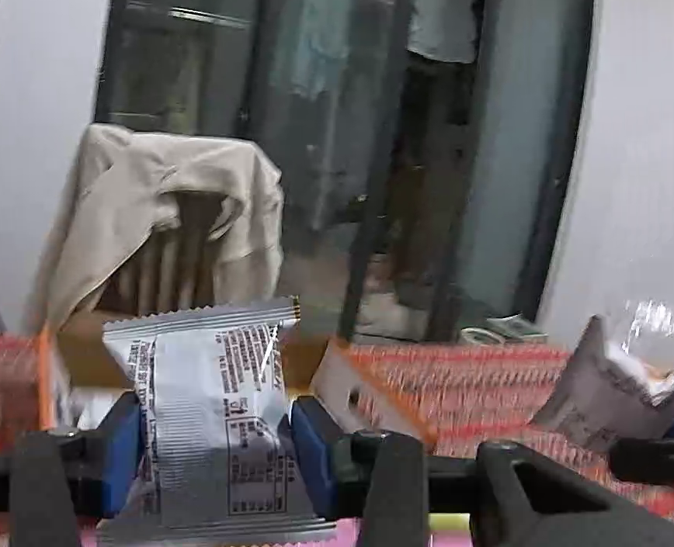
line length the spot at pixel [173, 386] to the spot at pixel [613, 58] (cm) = 326.2
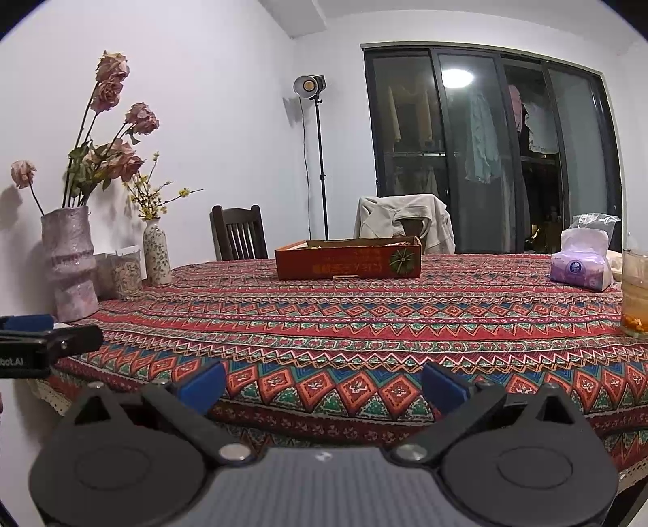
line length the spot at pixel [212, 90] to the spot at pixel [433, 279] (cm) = 131.5
